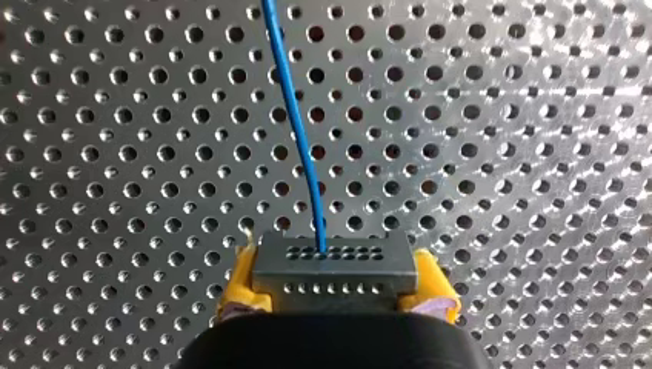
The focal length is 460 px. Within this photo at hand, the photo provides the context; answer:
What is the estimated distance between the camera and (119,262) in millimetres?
261

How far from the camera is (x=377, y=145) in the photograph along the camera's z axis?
246 millimetres

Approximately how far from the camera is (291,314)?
0.08 meters

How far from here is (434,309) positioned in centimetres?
11.4

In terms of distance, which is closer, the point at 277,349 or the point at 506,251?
the point at 277,349

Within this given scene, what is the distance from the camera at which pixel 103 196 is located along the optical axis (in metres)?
0.25

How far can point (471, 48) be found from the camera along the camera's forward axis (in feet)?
0.77

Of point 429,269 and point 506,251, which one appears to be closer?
point 429,269

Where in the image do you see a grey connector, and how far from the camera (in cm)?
[334, 269], 11.4 cm

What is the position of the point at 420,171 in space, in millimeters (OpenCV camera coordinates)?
(50, -14, 249)

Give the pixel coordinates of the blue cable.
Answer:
[297,116]

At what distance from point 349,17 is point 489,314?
0.18 metres

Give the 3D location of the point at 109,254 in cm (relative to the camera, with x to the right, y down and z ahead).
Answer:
(-12.2, 3.2, 26.0)

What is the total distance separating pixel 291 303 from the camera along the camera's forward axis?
0.384ft

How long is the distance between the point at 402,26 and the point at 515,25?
0.187 ft

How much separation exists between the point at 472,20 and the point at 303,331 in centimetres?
20.3

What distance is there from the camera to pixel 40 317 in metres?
0.27

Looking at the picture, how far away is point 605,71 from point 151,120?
23.5 centimetres
